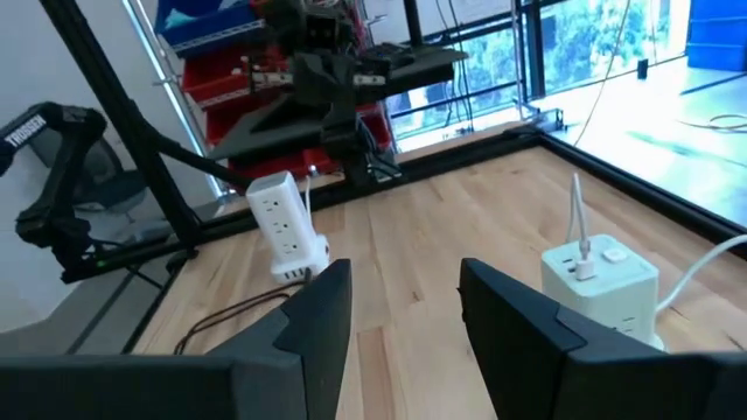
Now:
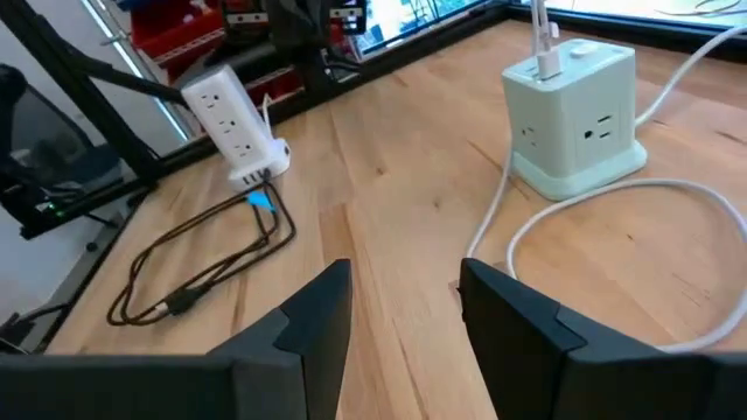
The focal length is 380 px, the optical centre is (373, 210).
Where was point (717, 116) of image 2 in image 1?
[729, 318]
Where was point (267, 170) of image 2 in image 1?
[308, 270]
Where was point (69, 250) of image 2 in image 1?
hidden
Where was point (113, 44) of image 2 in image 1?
[163, 86]
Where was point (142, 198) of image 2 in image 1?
[182, 264]
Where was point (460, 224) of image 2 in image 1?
hidden
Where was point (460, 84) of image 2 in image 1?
[493, 212]
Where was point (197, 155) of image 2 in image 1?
[238, 228]
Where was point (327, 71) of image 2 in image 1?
[369, 171]
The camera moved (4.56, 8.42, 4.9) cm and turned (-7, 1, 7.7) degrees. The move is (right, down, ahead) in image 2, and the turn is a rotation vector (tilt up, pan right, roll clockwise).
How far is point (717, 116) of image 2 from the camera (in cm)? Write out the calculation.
In image 1: (729, 318)
Lens distortion: small
With the camera's turn undone = (729, 318) rotated by (7, -1, -7.7) degrees = (718, 222)
Parallax in y = 222 − 116 = 106 px
Pixels from centre = 222 − 210 = 12 px
Depth = (focal length × move down − pixels from centre × move ahead) / parallax = (380 × 8.42 − 12 × 4.9) / 106 = (3199.6 − 58.8) / 106 = 3140.8 / 106 = 29.6 cm
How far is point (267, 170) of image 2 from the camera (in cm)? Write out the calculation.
In image 1: (308, 270)
Lens distortion: small
With the camera's turn undone = (308, 270) rotated by (7, -1, -7.7) degrees = (308, 232)
Parallax in y = 232 − 170 = 62 px
Pixels from centre = 232 − 210 = 22 px
Depth = (focal length × move down − pixels from centre × move ahead) / parallax = (380 × 8.42 − 22 × 4.9) / 62 = (3199.6 − 107.8) / 62 = 3091.8 / 62 = 49.9 cm
